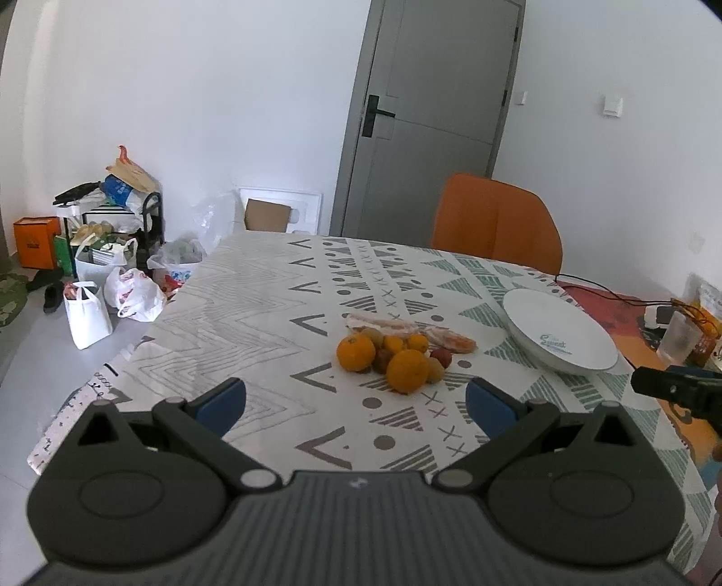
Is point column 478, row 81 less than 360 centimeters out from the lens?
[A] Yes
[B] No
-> A
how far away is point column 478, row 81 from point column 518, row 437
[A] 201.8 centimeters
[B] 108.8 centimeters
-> A
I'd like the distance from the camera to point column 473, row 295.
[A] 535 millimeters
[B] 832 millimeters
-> A
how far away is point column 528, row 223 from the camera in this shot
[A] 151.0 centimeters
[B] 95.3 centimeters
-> B
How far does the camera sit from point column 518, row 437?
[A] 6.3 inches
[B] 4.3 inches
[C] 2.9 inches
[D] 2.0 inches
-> C
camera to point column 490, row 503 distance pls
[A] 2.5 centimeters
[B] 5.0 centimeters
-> B
